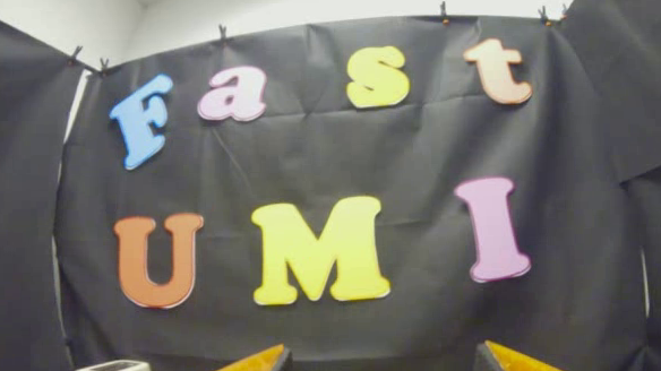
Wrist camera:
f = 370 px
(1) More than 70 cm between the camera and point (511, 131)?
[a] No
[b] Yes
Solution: b
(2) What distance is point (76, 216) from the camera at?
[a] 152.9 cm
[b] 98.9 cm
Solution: b
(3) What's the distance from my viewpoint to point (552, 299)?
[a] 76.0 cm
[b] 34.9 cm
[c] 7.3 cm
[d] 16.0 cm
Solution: a
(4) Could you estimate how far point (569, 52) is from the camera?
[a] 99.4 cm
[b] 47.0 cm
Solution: a
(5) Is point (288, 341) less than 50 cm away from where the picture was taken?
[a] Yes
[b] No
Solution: b
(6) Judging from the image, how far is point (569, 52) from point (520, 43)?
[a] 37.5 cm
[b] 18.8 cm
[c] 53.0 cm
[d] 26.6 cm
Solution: b
